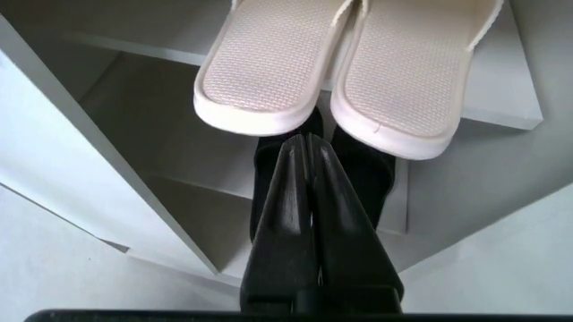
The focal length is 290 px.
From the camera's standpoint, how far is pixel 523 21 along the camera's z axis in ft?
0.946

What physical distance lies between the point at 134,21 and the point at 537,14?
1.234 feet

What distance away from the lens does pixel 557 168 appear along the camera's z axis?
216mm

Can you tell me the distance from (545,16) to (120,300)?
2.790 ft

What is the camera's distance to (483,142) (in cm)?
32.9

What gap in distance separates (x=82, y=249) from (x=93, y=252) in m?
0.029

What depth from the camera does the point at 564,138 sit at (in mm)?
214

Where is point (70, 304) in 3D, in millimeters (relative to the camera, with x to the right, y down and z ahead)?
(-471, 319, 641)

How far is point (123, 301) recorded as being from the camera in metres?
0.659

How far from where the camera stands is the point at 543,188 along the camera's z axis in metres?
0.227

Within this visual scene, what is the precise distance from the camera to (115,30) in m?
0.267

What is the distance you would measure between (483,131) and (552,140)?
4.32 inches

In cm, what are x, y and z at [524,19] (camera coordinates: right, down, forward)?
(23.7, -14.0, 28.7)

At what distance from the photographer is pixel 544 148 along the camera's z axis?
0.759ft
